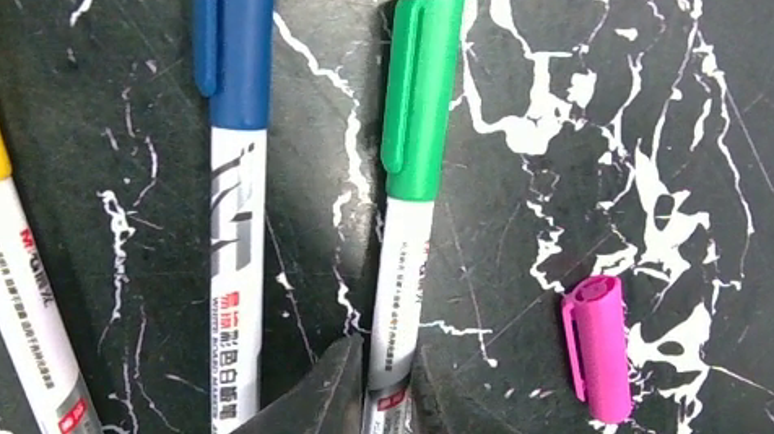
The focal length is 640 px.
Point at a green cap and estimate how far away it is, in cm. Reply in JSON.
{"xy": [426, 25], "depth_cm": 11.6}
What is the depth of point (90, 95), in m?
0.12
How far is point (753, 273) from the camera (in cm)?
17.9
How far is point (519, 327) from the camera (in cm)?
16.2
